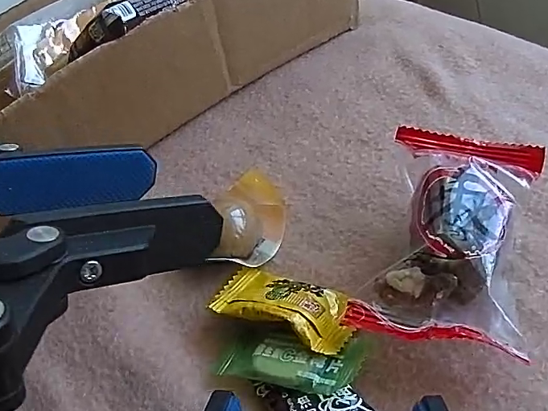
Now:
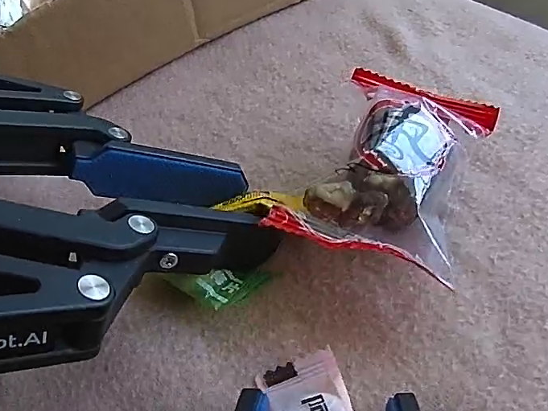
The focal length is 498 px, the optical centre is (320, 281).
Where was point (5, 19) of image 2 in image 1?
[32, 76]
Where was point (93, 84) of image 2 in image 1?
[127, 138]
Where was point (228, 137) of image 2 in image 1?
[280, 195]
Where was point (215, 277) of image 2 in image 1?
moved
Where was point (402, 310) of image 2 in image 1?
[476, 372]
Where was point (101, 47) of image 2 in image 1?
[135, 102]
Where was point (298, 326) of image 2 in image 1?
[379, 395]
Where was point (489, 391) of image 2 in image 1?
out of view
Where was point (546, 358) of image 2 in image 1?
out of view
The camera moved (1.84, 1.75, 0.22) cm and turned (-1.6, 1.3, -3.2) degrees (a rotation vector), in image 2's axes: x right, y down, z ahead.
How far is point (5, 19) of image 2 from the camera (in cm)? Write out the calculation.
Match in image 1: (32, 76)
Lens distortion: too large to triangulate
Depth by eye ≈ 16.8 cm
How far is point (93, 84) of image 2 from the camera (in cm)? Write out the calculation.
Match in image 1: (127, 138)
Lens distortion: too large to triangulate
Depth by eye ≈ 20.5 cm
